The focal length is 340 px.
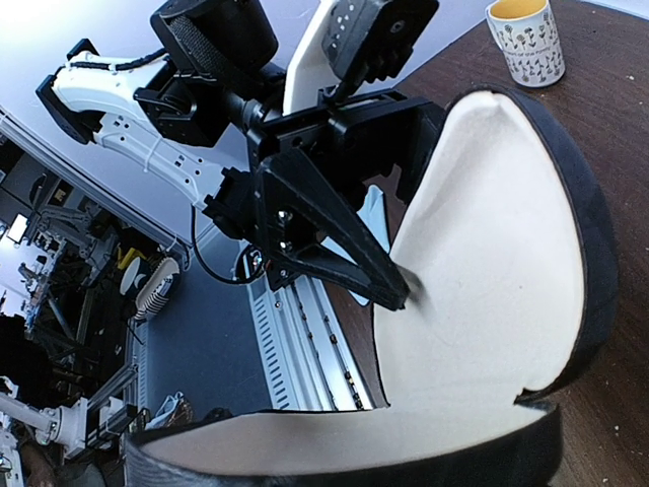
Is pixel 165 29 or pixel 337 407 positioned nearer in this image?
pixel 165 29

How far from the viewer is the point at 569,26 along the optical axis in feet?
1.363

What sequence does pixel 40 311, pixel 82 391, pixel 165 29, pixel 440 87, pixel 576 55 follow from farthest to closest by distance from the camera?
pixel 40 311
pixel 82 391
pixel 440 87
pixel 576 55
pixel 165 29

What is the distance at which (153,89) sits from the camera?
0.242 m

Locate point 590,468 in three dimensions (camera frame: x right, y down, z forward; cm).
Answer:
(21.1, 18.3, 17.9)

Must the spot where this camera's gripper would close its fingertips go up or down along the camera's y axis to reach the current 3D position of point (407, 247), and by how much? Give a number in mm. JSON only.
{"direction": "up", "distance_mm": 52}

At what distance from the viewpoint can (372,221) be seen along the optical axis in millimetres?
461

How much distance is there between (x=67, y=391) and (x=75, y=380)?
0.126m

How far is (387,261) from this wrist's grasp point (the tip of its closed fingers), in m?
0.066

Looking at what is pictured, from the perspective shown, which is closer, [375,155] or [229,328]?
[375,155]

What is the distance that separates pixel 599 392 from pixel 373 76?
0.296 m

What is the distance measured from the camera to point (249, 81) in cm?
19.3

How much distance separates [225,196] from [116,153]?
0.338 m

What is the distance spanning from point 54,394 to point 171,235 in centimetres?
265.7

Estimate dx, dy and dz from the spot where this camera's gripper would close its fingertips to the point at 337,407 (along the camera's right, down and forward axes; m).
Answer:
(0.007, 0.130, 0.261)

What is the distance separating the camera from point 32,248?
2819 millimetres

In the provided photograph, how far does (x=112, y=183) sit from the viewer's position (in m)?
0.622

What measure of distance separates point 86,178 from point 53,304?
3.342m

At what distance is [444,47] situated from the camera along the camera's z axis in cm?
59.2

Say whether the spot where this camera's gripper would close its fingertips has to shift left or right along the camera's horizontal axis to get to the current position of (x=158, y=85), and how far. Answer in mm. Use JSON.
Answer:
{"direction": "left", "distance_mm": 145}

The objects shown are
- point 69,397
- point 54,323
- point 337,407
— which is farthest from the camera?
point 54,323

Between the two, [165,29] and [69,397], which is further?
[69,397]

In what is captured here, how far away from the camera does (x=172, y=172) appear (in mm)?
422

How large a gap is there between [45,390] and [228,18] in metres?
3.153

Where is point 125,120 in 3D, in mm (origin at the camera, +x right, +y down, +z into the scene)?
(-266, -157, 376)

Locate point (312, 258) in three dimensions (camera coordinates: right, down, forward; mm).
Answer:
(-8, 8, 169)

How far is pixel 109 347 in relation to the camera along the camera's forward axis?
2783mm
